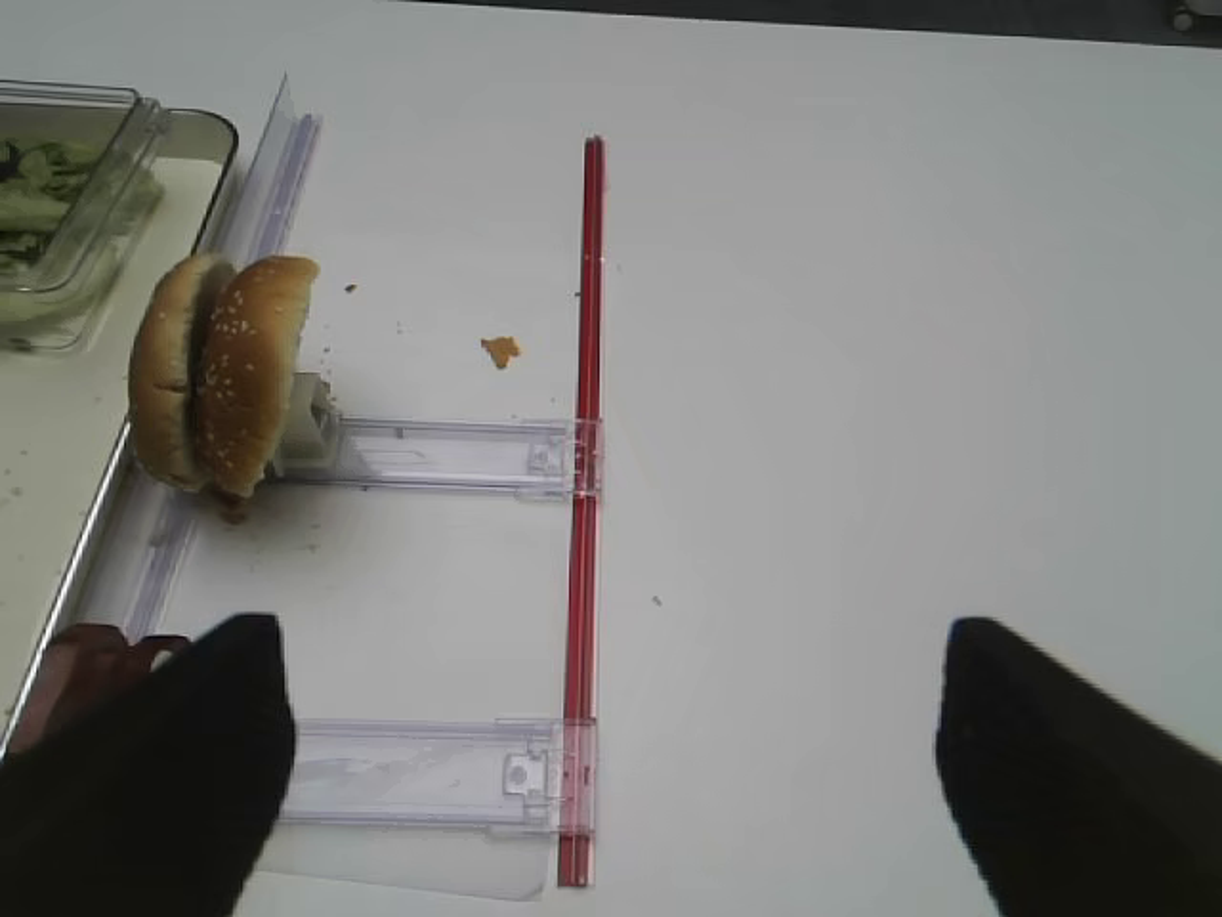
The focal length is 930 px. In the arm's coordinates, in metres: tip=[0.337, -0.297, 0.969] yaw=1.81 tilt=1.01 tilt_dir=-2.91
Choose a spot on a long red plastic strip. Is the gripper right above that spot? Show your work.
Long red plastic strip: pixel (587, 497)
Going straight down, the gripper lands: below the image
Gap right in the image ~ -0.007 m
Gap up in the image ~ 0.169 m
Image right, in the arm's axes = (cos(yaw), sin(yaw)) = (cos(1.81), sin(1.81)) = (-0.237, 0.972)
Image up, in the arm's axes = (-sin(yaw), cos(yaw)) = (-0.972, -0.237)
Move = gap right * image right + gap up * image up = -0.007 * (-0.237, 0.972) + 0.169 * (-0.972, -0.237) = (-0.163, -0.047) m
New position = tip + move = (0.337, -0.297) + (-0.163, -0.047) = (0.174, -0.344) m
Length of the move = sqrt((-0.163)**2 + (-0.047)**2) = 0.170 m
Lined up (within 0.02 m)? 0.170 >= 0.02, so no
